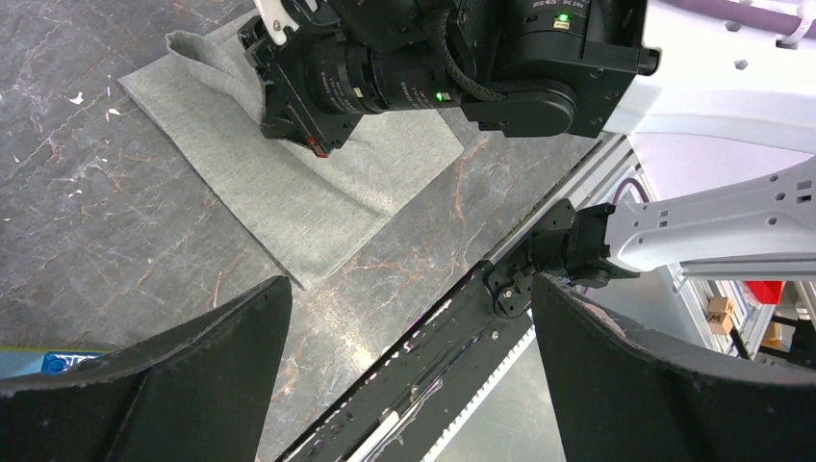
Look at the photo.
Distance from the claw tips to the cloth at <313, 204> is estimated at 11.7 inches.
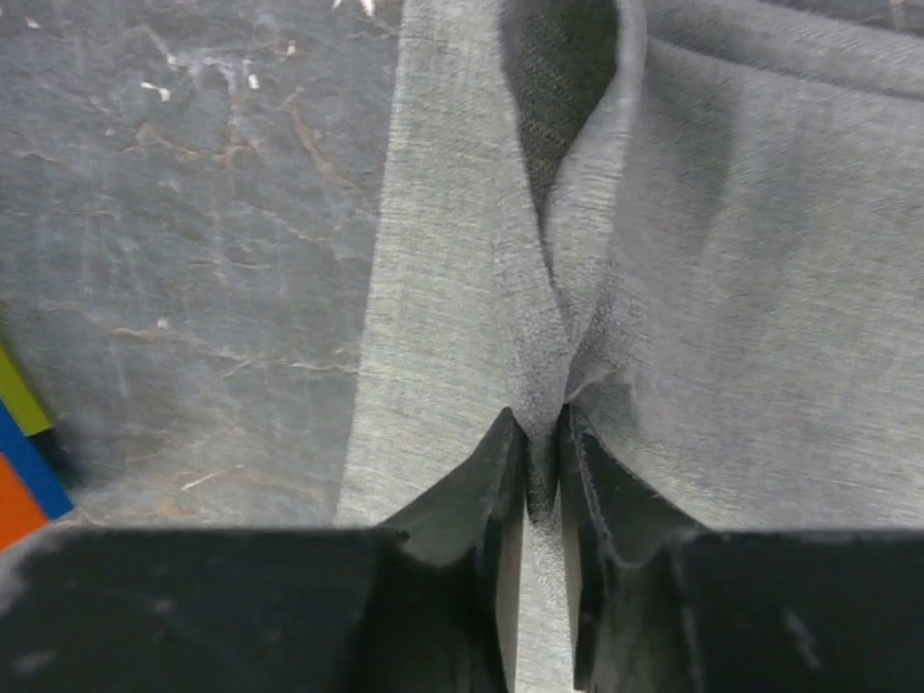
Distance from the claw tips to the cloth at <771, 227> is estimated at 2.9 inches.
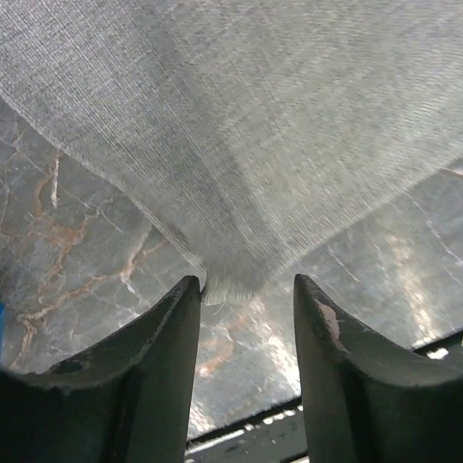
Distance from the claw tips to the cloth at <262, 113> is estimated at 2.4 inches.
